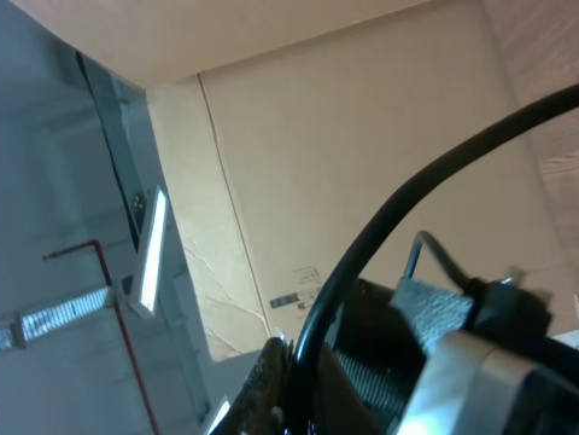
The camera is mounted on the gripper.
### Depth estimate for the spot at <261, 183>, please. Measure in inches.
35.1 inches.

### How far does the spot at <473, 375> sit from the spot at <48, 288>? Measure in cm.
309.4 centimeters.

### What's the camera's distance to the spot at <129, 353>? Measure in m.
2.894 meters.

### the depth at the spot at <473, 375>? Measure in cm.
9.5 centimeters.

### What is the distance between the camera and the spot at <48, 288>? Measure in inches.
105.4 inches.

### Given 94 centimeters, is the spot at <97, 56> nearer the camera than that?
Yes.

